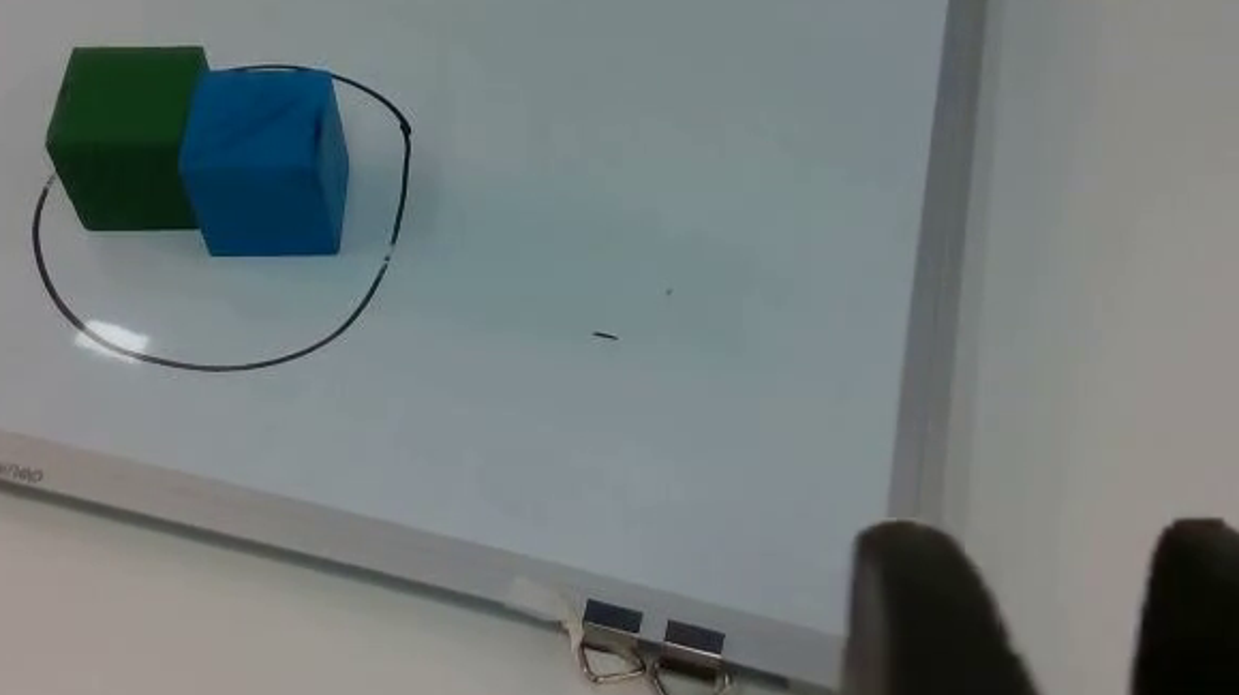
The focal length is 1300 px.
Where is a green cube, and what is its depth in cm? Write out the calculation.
Pixel: (118, 118)
Opposite edges: (127, 50), (127, 229)
Size in the image = 229 − 50 = 179 px
True size ≈ 6.6 cm
Depth = focal length × true size / size in the image = 1300 × 6.6 / 179 = 47.9 cm
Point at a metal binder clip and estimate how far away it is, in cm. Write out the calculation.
Pixel: (694, 649)
Opposite edges: (655, 660), (728, 691)
Size in the image = √((728 − 655)² + (691 − 660)²) = 79 px
True size ≈ 2.2 cm
Depth = focal length × true size / size in the image = 1300 × 2.2 / 79 = 36.2 cm
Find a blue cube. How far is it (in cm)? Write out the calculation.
Pixel: (262, 157)
Opposite edges: (264, 71), (264, 255)
Size in the image = 255 − 71 = 184 px
True size ≈ 6.7 cm
Depth = focal length × true size / size in the image = 1300 × 6.7 / 184 = 47.3 cm
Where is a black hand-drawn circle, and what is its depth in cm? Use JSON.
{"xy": [405, 125], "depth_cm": 52.9}
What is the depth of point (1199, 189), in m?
0.51
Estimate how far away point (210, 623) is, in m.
0.40
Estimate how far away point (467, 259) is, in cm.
48.1
